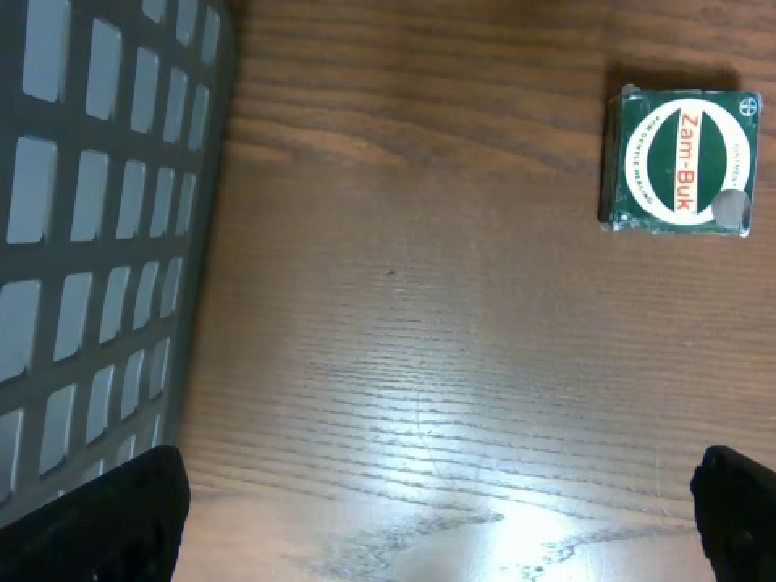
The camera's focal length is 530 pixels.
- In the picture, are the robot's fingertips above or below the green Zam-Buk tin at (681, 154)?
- Below
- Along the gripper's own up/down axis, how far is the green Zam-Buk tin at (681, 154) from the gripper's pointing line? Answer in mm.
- 25 mm up
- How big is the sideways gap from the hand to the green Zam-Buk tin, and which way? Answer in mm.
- 110 mm to the right
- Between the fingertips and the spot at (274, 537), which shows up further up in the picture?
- The fingertips
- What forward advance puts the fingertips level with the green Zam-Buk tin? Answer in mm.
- Roughly 166 mm
